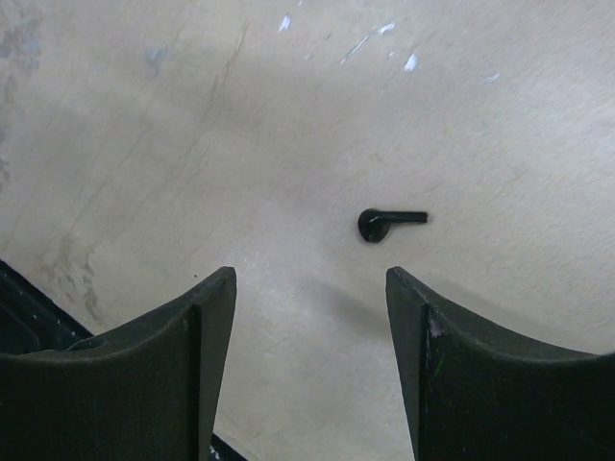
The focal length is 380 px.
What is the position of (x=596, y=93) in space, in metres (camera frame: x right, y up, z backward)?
(0.118, 0.059, -0.156)

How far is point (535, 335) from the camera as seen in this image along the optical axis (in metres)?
0.166

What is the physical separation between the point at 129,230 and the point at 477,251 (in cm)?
20.2

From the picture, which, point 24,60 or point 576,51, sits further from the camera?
point 24,60

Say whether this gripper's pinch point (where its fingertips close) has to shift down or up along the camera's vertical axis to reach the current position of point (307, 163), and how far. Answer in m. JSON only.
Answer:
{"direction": "up", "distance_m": 0.053}

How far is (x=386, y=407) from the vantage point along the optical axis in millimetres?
189

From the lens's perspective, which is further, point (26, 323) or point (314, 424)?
point (26, 323)

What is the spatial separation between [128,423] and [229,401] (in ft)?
0.546

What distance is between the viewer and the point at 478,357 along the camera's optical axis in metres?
0.067

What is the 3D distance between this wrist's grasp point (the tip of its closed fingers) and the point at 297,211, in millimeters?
58

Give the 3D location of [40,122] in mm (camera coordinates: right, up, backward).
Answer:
(-189, 78, -258)

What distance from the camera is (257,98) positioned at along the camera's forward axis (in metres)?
0.205

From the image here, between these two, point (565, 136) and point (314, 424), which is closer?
point (565, 136)

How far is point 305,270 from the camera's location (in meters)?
0.200

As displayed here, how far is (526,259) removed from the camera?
0.546 feet

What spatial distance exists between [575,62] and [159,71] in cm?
21.5

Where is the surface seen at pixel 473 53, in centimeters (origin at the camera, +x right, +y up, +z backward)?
(7.3, 8.3, -17.0)

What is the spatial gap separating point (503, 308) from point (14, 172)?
32.6cm

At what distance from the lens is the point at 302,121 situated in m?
0.197

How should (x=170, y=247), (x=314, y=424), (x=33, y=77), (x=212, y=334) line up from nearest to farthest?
(x=212, y=334), (x=314, y=424), (x=170, y=247), (x=33, y=77)

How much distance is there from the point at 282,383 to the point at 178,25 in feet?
0.704

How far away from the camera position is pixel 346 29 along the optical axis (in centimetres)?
18.8

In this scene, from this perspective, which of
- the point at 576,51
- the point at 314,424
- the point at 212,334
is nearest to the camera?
the point at 212,334

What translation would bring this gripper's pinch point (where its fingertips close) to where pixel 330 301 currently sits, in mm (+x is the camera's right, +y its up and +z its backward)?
(10, -18, -47)

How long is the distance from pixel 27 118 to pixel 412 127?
0.864 feet

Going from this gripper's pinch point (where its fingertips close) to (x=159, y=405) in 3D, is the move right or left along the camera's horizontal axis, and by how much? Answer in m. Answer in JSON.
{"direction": "left", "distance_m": 0.030}

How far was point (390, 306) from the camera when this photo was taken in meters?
0.141
